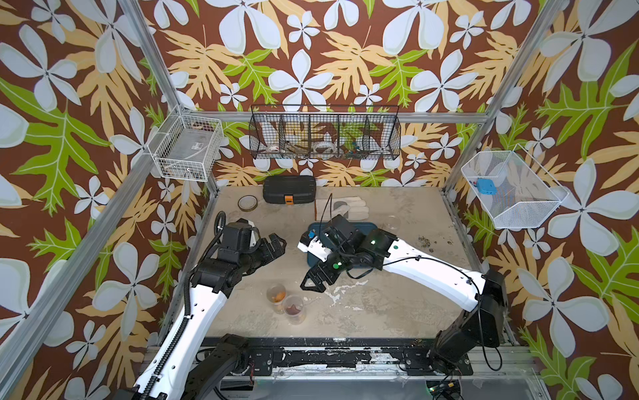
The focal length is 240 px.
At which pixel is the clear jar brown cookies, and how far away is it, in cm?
(295, 309), 79.4 cm
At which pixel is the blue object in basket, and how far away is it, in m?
(486, 186), 0.877 m
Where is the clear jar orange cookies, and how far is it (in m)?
(277, 295), 0.825 m
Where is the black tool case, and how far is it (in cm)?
(292, 189), 115.1 cm
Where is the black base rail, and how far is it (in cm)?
(403, 356), 77.0 cm
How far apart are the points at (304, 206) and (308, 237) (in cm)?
51.9
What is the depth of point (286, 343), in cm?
81.2
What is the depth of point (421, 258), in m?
0.491
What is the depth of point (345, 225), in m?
0.575
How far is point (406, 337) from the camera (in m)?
0.818
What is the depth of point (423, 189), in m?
1.253
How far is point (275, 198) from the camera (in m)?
1.160
